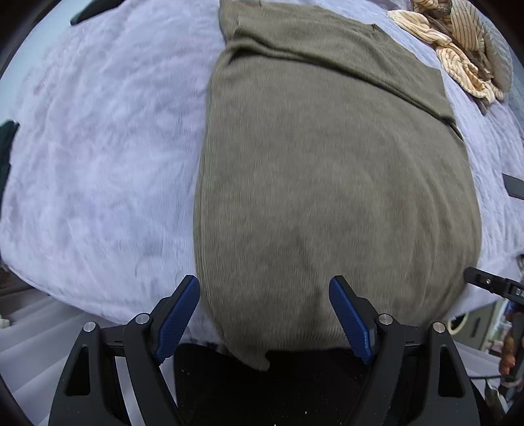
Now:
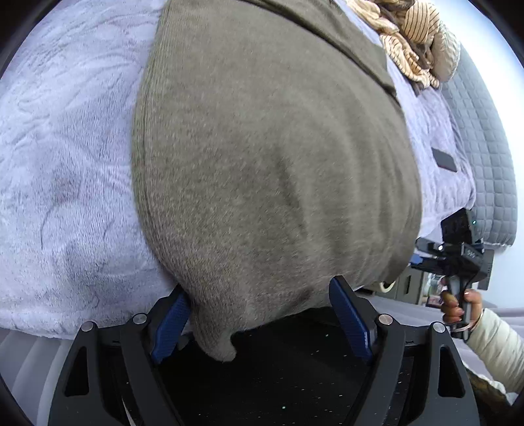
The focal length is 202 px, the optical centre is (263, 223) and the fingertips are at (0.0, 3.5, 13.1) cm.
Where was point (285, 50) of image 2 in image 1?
[324, 111]
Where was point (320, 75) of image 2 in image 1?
[362, 131]
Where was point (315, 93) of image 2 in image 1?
[353, 156]
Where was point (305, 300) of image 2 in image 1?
[317, 327]
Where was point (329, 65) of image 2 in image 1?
[373, 114]
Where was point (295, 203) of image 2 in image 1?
[311, 270]
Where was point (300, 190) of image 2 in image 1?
[316, 260]
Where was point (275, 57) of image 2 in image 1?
[313, 124]
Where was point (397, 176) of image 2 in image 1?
[442, 228]
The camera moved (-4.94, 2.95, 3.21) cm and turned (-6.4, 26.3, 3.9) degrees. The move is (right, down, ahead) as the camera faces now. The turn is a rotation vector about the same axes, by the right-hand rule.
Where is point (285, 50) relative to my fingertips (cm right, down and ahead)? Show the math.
Match in image 1: (324, 111)
Lens distortion: significant, but it mostly cancels in the depth
Without the rotation = (324, 111) rotated by (6.4, -26.3, -3.9) degrees = (221, 81)
Parallax in x = 221 - 285 = -64 px
Pixels from centre = 221 - 263 = -42 px
Depth = (focal length × move right - pixels from centre × move ahead) / parallax = (202 × (-4.94) - (-42) × 3.21) / (-64) = (-997.88 - (-134.82)) / (-64) = -863.06 / (-64) = 13.5 cm
Right of the camera ≈ 2.1 cm
Down from the camera ≈ -16.0 cm
Offset = (right, down, depth) - fingertips = (2.1, -16.0, 13.5) - (0.0, 3.5, 13.1) = (2.1, -19.5, 0.4) cm
Between the fingers? no
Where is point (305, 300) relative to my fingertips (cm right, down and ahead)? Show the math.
Match in image 1: (317, 327)
Lens distortion: too large to triangulate
Depth ≈ 12.4 cm
Right of the camera ≈ 2.8 cm
Down from the camera ≈ 5.1 cm
Offset = (right, down, depth) - fingertips = (2.8, 5.1, 12.4) - (0.0, 3.5, 13.1) = (2.8, 1.6, -0.7) cm
Between the fingers? maybe
